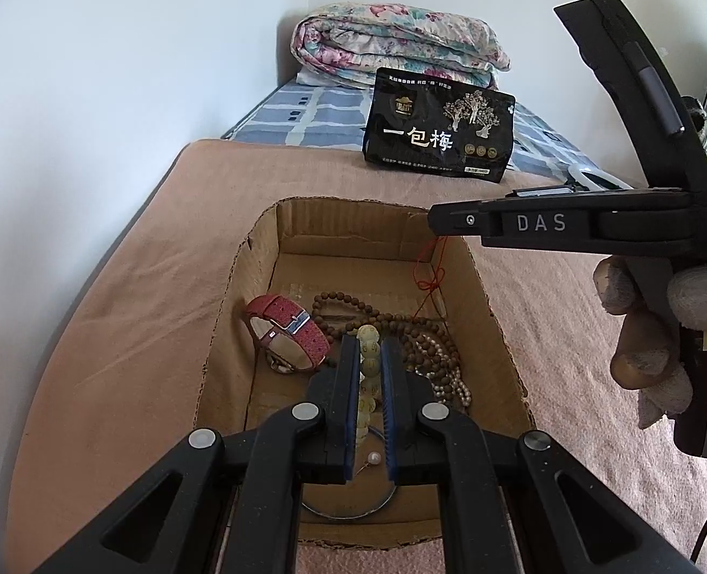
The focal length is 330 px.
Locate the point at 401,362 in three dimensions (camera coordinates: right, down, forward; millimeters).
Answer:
(15, 24, 104)

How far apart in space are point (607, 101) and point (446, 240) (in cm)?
191.4

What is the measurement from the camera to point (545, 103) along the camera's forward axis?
4.366 ft

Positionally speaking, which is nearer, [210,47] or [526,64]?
[210,47]

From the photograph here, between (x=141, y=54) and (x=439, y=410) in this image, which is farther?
(x=141, y=54)

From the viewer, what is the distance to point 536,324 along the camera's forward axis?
28.7cm

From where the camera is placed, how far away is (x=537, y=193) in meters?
0.443

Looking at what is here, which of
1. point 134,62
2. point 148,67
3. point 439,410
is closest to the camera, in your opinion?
point 439,410

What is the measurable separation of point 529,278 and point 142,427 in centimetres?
39.3

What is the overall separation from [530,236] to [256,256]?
212 mm

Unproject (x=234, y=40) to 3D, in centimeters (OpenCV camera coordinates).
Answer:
(-26.4, -51.7, 52.9)

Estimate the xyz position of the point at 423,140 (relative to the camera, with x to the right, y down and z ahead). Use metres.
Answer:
(0.102, -0.215, 0.450)

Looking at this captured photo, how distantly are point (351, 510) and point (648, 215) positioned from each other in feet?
0.671

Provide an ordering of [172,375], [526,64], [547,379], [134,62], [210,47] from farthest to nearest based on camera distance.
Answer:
[526,64] > [210,47] > [134,62] > [547,379] > [172,375]

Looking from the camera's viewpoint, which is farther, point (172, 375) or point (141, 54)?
point (141, 54)

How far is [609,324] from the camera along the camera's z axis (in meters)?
0.291

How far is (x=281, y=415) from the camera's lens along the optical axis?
80 mm

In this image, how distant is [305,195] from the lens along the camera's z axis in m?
0.412

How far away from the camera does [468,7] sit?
1030 mm

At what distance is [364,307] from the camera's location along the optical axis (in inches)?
10.72

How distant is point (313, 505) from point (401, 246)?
0.240 m

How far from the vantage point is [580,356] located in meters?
0.260

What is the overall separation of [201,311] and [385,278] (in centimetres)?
17.0
